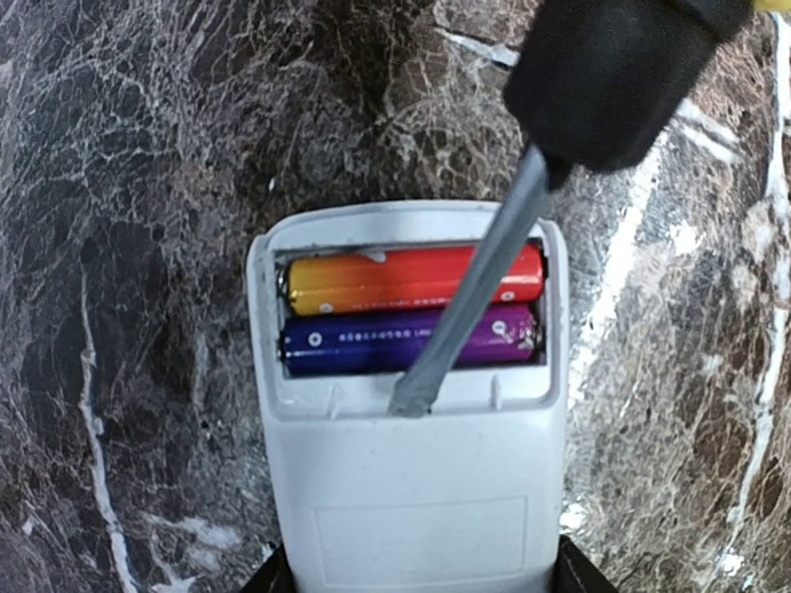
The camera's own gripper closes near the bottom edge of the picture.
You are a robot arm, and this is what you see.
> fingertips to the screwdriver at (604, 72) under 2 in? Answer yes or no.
no
